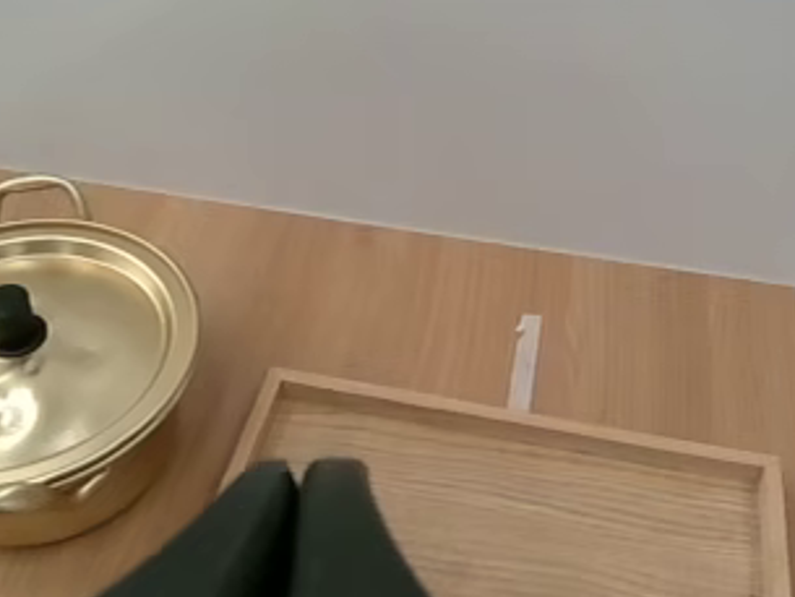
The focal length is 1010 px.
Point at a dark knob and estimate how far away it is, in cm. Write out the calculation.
Pixel: (14, 324)
Edges: (0, 285), (23, 352)
Apparent size = sqrt((23 - 0)^2 + (352 - 285)^2) = 71 px
Real size ≈ 3.2 cm
Depth = focal length * real size / apparent size = 1010 * 3.2 / 71 = 45.5 cm
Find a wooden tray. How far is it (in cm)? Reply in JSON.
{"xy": [611, 561], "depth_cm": 46.5}
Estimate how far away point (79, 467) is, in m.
0.421
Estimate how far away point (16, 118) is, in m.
0.653
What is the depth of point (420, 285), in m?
0.612
